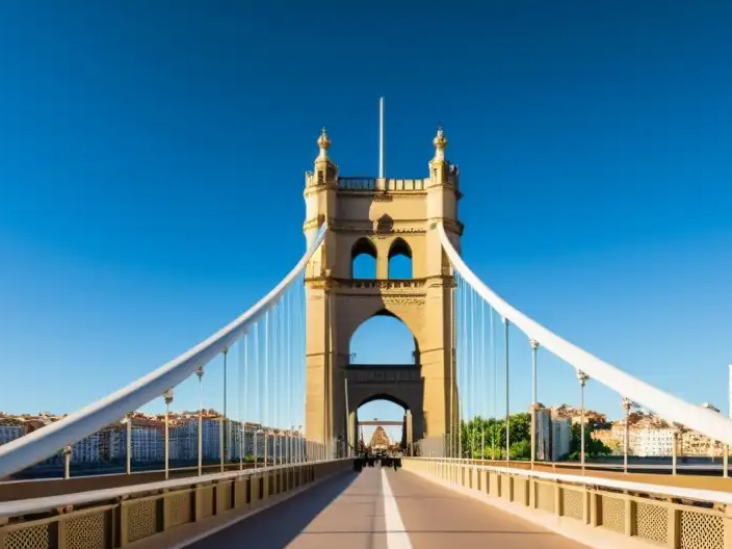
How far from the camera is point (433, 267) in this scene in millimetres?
53136

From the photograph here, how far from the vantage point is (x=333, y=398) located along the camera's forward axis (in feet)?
175

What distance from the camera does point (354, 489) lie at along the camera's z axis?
2527 cm

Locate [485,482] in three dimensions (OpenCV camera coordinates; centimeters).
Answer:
(275, 481, 1965)

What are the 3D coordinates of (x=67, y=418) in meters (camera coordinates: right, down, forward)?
(-2.20, 1.06, 6.37)

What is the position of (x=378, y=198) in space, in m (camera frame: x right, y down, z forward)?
(0.85, -4.91, 55.90)

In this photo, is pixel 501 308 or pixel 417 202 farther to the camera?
pixel 417 202

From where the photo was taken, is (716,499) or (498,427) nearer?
(716,499)

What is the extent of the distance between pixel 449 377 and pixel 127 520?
143 ft

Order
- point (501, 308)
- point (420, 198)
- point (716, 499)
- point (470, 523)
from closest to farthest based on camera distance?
point (716, 499), point (470, 523), point (501, 308), point (420, 198)

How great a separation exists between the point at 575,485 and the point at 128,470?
619cm

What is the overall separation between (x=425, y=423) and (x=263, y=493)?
35.6 m

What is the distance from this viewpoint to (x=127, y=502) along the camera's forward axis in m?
7.84

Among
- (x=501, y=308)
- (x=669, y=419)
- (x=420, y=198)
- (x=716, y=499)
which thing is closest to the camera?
(x=716, y=499)

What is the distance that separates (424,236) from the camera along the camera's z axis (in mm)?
55105

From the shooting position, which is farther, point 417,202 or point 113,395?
point 417,202

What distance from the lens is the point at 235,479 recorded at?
13834mm

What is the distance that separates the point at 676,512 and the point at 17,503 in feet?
17.1

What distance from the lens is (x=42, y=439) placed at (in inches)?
220

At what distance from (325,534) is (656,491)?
4.59 metres

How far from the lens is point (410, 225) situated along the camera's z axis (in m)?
55.3

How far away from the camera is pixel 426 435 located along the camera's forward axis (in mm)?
50489

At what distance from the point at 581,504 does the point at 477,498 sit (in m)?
8.92
